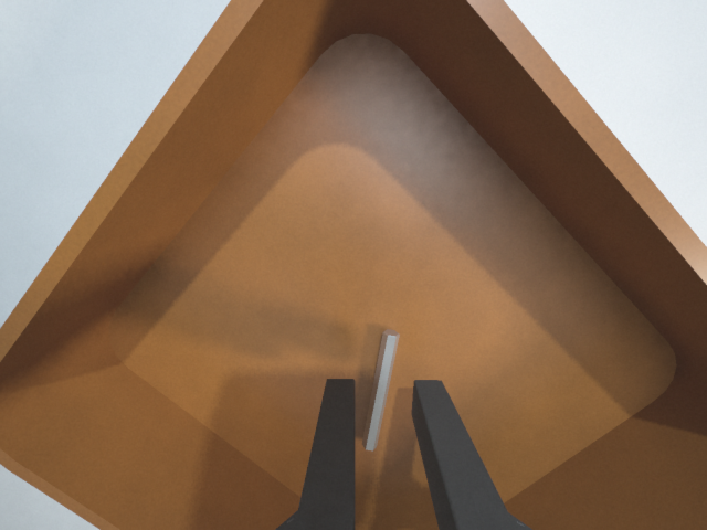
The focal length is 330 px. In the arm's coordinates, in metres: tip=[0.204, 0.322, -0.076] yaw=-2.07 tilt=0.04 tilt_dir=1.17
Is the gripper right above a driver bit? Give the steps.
Driver bit: pixel (380, 389)
Going straight down, the gripper lands at: (381, 371)
Error right in the picture ≈ 0.000 m
Error up in the picture ≈ -0.007 m
Picture right, in the arm's axes = (cos(yaw), sin(yaw)) = (cos(-2.07), sin(-2.07)) = (-0.479, -0.878)
Picture up, in the arm's axes = (-sin(yaw), cos(yaw)) = (0.878, -0.479)
Move = error right × picture right + error up × picture up = 0.000 × (-0.479, -0.878) + (-0.007) × (0.878, -0.479) = (-0.006, 0.003) m
New position = tip + move = (0.204, 0.322) + (-0.006, 0.003) = (0.198, 0.325) m
Distance to move = √((-0.006)² + 0.003²) = 0.007 m
Lined up (within 0.02 m)? 0.007 < 0.02, so yes
